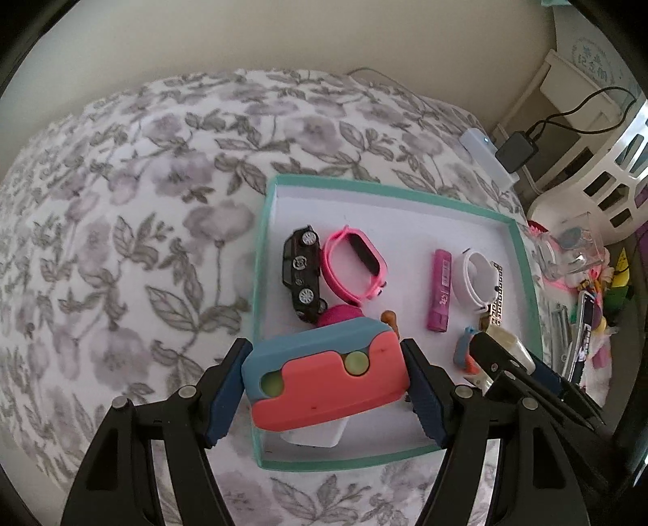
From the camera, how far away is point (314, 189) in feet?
0.728

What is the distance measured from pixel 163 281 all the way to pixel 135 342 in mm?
62

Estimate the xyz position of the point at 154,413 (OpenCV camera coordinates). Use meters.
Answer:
(-0.058, 0.046, 0.061)

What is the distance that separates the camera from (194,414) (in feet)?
0.212

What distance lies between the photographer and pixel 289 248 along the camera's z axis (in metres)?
0.187

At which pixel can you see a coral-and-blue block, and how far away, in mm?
(324, 376), 95 mm

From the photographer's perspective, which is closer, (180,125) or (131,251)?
(131,251)

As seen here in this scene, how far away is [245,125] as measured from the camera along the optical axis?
260 millimetres

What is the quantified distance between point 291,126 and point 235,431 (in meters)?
0.325

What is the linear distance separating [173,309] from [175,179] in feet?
0.471

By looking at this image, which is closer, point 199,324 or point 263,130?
point 199,324

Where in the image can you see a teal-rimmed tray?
(265, 259)

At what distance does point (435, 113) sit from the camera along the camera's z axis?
346 millimetres

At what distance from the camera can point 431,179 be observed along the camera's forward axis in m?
0.277

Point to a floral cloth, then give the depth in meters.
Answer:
(134,227), 0.199 meters

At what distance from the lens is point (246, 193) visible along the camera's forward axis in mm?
229

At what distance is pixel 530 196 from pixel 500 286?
1.005 feet

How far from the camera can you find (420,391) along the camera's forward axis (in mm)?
82

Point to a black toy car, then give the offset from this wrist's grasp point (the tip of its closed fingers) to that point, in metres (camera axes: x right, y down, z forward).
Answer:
(302,273), offset (-0.014, -0.038, 0.045)

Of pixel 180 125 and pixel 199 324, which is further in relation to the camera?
pixel 180 125

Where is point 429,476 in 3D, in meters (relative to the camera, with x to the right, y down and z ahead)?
(0.099, 0.184, 0.161)

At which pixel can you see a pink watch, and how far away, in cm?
(354, 263), 21.7 cm
